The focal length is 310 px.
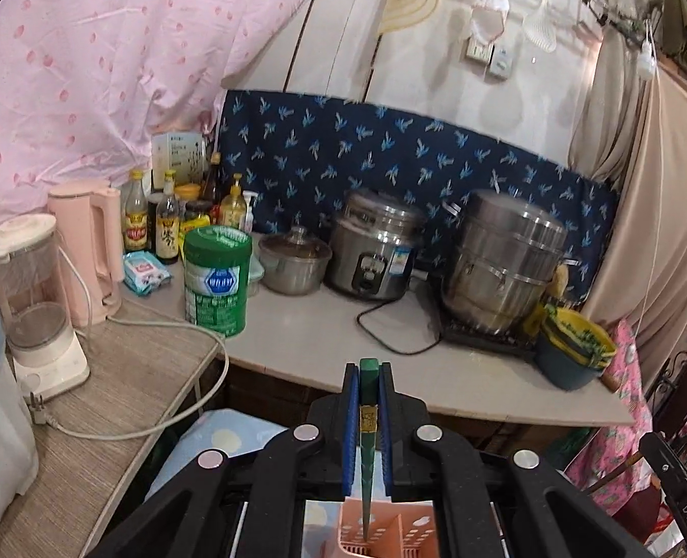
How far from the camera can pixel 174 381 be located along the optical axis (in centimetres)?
40.2

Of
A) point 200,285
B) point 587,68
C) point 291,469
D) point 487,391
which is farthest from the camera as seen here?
point 587,68

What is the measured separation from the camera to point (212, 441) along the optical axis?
39.3 cm

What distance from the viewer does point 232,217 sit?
85.7 cm

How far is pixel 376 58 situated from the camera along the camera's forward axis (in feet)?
2.910

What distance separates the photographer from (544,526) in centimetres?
3.4

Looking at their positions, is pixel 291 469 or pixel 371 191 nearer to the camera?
pixel 291 469

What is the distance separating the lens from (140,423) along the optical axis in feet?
1.034

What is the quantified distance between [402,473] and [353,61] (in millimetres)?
1159

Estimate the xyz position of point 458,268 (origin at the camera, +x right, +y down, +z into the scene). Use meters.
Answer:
(0.276, -0.028, 0.722)

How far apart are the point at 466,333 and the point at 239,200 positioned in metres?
0.723

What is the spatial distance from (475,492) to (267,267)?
73.2 cm

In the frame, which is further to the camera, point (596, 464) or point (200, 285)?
point (596, 464)

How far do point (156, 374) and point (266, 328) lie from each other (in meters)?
0.264

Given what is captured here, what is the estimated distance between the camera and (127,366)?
0.393 meters

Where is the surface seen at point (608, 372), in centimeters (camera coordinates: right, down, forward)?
(86.3, 30.4, 71.9)

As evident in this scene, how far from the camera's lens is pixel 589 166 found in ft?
2.744

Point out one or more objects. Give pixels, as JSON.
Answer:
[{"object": "green chopstick", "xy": [367, 449]}]
